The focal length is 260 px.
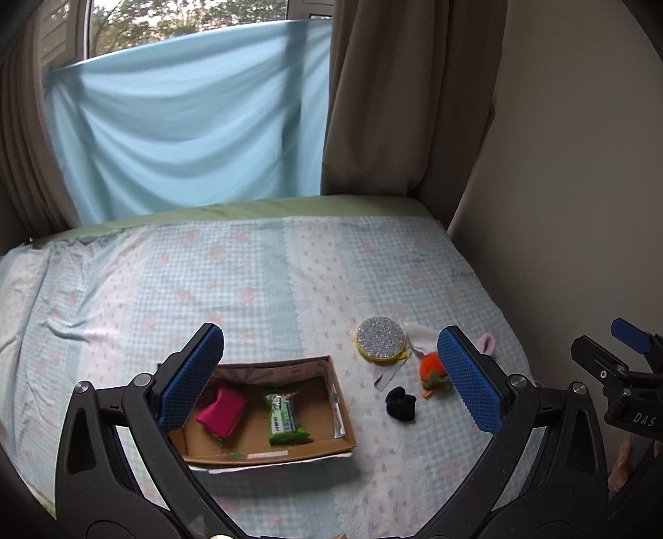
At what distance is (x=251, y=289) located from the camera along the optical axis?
58.2 cm

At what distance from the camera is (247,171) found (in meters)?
0.96

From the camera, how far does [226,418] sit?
340 millimetres

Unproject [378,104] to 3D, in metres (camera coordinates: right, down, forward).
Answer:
(0.141, -0.455, 0.670)

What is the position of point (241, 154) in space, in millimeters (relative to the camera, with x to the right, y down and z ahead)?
(-352, -391, 903)

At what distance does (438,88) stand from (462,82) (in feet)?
0.32

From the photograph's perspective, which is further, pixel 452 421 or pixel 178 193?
pixel 178 193

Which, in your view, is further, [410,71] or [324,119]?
[324,119]

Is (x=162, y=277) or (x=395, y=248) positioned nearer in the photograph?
(x=162, y=277)

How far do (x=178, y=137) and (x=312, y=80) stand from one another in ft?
1.78

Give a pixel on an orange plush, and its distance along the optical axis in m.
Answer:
(431, 371), 0.433 m

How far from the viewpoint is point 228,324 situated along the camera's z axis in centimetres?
51.2

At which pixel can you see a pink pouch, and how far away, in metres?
(222,411), 0.342 metres

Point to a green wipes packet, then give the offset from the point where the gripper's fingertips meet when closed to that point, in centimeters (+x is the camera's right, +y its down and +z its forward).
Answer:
(284, 419), offset (-7.8, 24.3, 22.9)

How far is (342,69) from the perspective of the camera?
61.3cm

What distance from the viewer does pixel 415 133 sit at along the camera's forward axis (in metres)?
0.72

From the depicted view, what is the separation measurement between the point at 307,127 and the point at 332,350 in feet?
2.62

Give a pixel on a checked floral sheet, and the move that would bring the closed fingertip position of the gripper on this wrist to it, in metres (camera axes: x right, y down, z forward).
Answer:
[231, 282], offset (-0.243, 0.033, 0.457)

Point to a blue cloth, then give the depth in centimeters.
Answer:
(186, 137), 77.7 centimeters

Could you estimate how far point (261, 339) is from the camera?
1.641 feet

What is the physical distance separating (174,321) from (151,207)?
715 millimetres

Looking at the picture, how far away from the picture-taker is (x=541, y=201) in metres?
0.54

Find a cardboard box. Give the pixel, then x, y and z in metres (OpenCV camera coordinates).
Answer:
[339,443], at (0.012, 0.297, 0.322)
